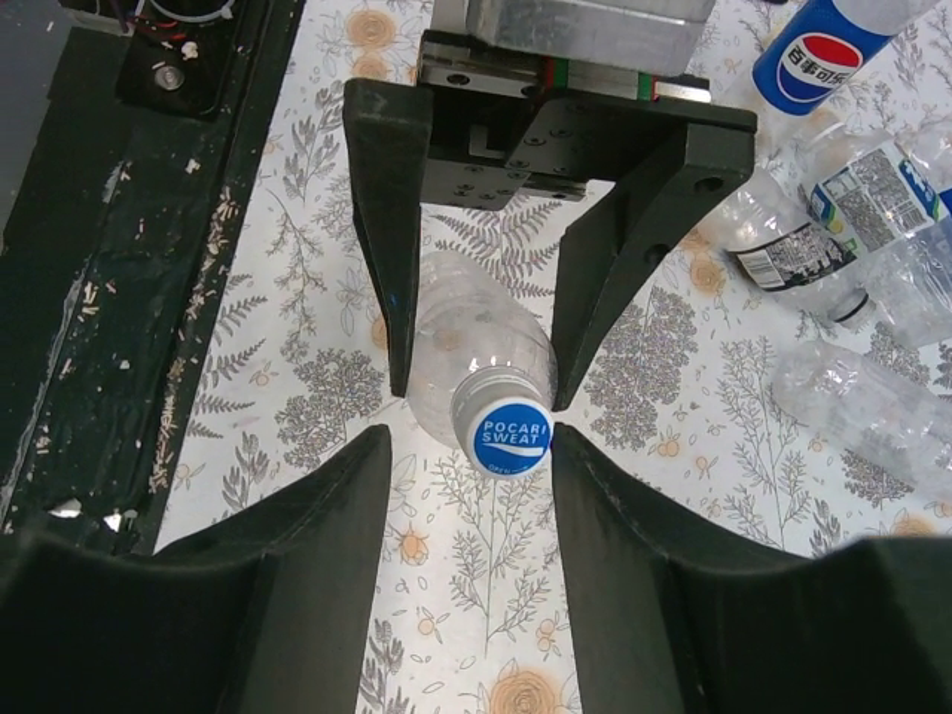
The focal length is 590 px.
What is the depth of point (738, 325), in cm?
45.1
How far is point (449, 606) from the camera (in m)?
0.364
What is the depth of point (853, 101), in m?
0.534
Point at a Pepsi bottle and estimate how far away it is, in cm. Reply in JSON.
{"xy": [830, 37], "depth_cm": 37.2}
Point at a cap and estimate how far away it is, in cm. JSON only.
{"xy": [503, 423], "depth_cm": 17.9}
